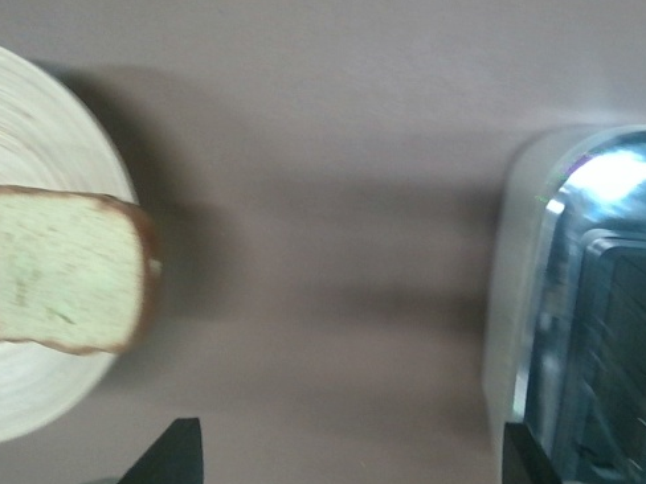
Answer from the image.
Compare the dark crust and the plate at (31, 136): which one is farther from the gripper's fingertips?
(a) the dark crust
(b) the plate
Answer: b
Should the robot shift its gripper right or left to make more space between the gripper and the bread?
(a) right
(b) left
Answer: a
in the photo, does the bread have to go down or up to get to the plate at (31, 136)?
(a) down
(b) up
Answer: b
